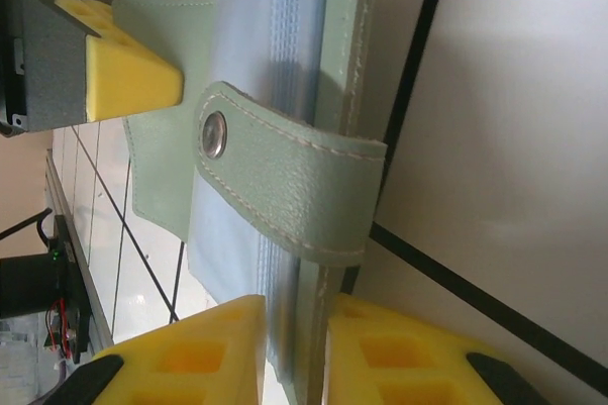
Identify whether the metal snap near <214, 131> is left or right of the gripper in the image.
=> left
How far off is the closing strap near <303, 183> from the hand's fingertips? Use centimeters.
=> approximately 4.2 cm
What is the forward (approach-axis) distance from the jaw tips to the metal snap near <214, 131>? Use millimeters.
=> approximately 11 mm
